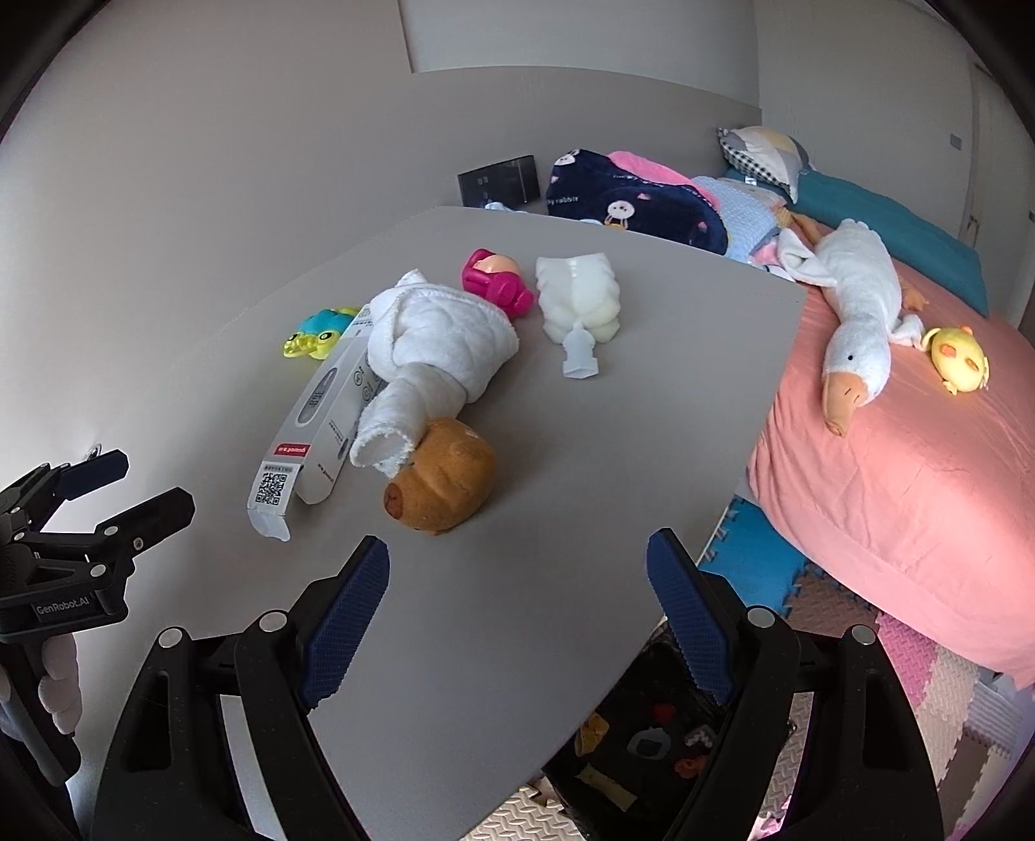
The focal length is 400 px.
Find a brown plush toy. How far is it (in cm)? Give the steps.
Position in the image: (444, 479)
Edges: (412, 528), (476, 434)
Apparent size = √((476 - 412)² + (528 - 434)²) = 114 px
Real size ≈ 4.3 cm
Depth = focal length · real size / apparent size = 400 · 4.3 / 114 = 15.1 cm
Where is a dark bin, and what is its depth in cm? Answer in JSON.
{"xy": [654, 738], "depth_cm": 56.5}
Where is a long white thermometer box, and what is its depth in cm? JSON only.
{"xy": [317, 421], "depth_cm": 17.7}
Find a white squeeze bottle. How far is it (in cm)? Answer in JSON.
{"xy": [582, 303], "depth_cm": 21.3}
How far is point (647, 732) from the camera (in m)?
0.58
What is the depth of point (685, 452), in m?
0.17
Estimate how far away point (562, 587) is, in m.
0.14
